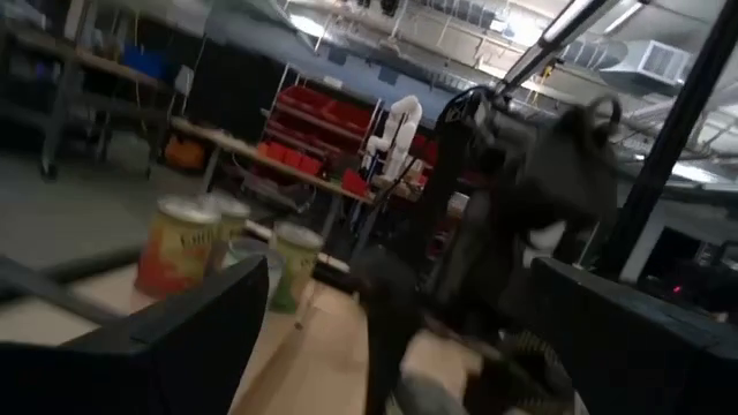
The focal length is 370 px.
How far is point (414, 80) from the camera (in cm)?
494.4
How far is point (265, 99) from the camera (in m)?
4.156
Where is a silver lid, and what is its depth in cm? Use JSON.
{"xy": [182, 208], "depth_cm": 40.6}
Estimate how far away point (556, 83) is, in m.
4.341
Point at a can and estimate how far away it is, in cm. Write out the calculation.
Location: (173, 263)
Endpoints: (148, 240), (207, 259)
Apparent span = sqrt((207 - 148)**2 + (259 - 240)**2) = 62 px
Actual span ~ 6.3 cm
Distance = focal length * actual span / apparent span = 370 * 6.3 / 62 = 37.6 cm
